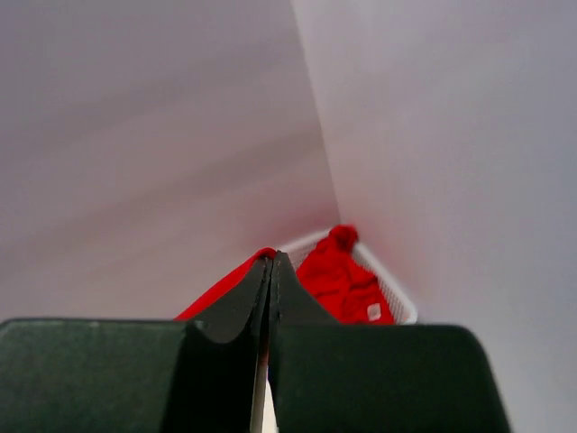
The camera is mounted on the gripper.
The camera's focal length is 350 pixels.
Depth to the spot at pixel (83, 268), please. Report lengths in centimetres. 73.4 cm.
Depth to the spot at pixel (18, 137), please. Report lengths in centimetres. 59.4 cm.
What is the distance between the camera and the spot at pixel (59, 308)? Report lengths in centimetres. 75.8 cm.
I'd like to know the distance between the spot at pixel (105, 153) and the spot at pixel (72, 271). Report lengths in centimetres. 26.5 cm.
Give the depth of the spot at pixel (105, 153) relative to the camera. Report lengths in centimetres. 65.0 cm.
